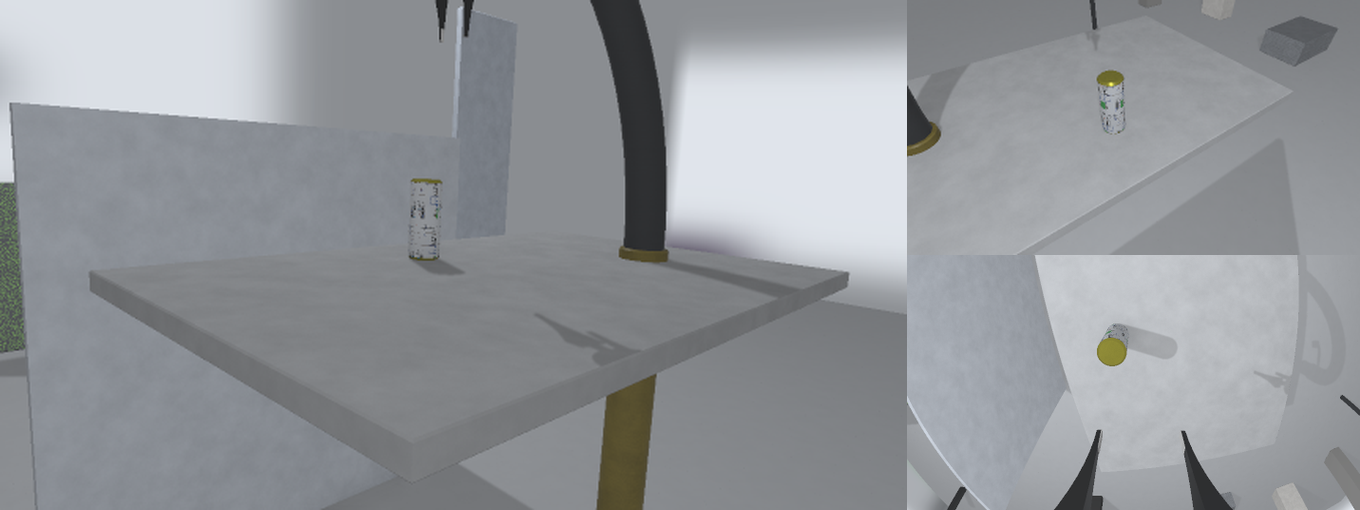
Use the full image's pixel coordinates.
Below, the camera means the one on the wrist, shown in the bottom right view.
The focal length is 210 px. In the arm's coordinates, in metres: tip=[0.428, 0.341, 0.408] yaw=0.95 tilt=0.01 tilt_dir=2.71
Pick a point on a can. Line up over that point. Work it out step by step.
Can: at (1113, 345)
Going straight down, the gripper lands at: (1137, 330)
Error right in the picture ≈ -0.042 m
Error up in the picture ≈ 0.003 m
Picture right, in the arm's axes = (cos(yaw), sin(yaw)) = (cos(0.95), sin(0.95)) = (0.582, 0.813)
Picture up, in the arm's axes = (-sin(yaw), cos(yaw)) = (-0.813, 0.582)
Move = error right · picture right + error up · picture up = -0.042 · (0.582, 0.813) + 0.003 · (-0.813, 0.582) = (-0.027, -0.032) m
New position = tip + move = (0.428, 0.341) + (-0.027, -0.032) = (0.401, 0.309) m
Distance to move = √((-0.027)² + (-0.032)²) = 0.042 m
Lined up to begin with (within 0.02 m)? 0.042 ≥ 0.02, so no
